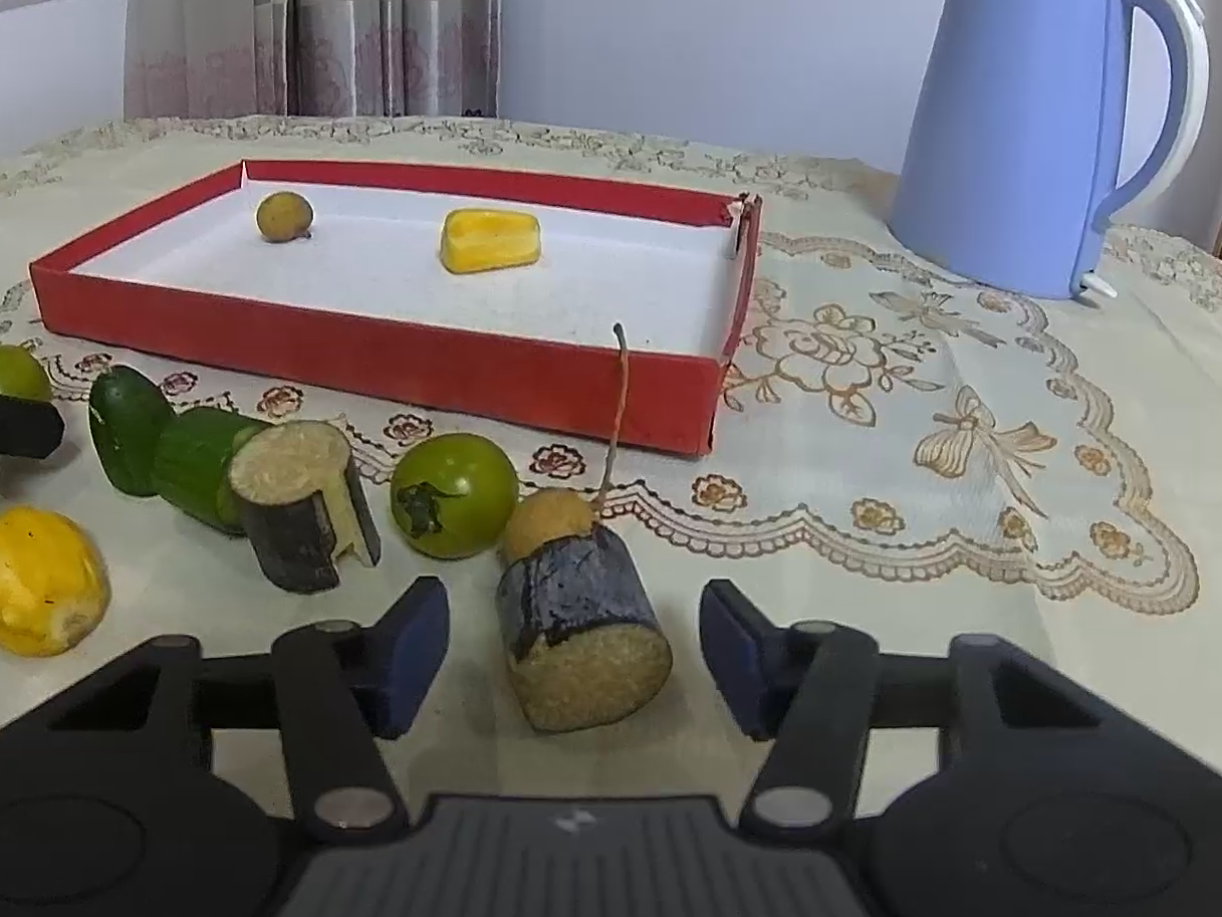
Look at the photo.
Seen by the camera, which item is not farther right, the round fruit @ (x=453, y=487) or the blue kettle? the round fruit
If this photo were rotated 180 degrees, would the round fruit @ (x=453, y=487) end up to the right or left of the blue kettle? right
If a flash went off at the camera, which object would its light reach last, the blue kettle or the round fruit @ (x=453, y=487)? the blue kettle
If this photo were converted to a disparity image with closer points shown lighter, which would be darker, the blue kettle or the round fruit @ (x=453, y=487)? the blue kettle
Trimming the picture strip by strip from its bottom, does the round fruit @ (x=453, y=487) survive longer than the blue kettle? no
